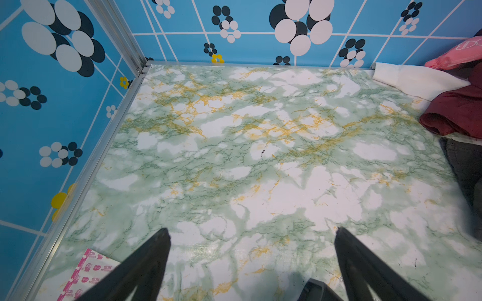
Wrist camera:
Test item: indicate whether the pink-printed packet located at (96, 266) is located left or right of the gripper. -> Left for the pink-printed packet located at (96, 266).
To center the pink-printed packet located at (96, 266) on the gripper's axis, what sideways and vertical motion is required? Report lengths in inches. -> Move 8.9in left and 7.0in down.
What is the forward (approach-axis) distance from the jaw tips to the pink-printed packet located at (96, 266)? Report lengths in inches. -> 3.4in from the fingertips.
